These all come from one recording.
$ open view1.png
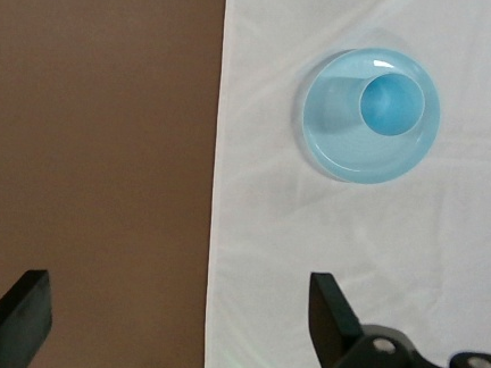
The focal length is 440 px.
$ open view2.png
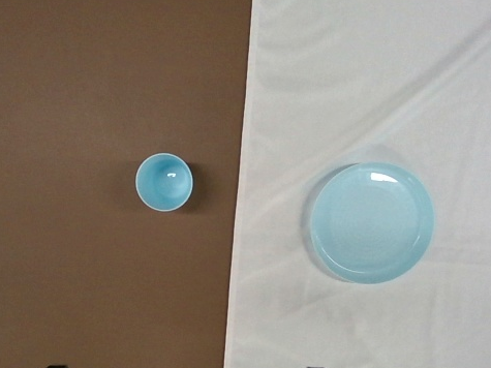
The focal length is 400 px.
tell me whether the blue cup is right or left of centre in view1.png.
right
